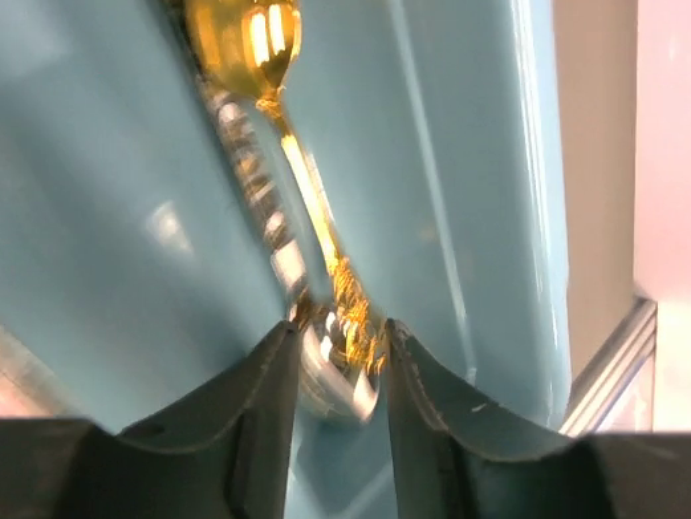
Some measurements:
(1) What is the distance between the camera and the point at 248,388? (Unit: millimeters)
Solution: 93 mm
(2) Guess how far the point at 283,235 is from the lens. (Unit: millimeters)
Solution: 219 mm
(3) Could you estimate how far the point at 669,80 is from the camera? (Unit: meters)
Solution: 0.475 m
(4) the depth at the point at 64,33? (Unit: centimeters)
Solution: 15.1 cm
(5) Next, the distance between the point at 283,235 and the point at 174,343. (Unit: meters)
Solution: 0.062 m
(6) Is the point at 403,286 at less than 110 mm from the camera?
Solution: nope
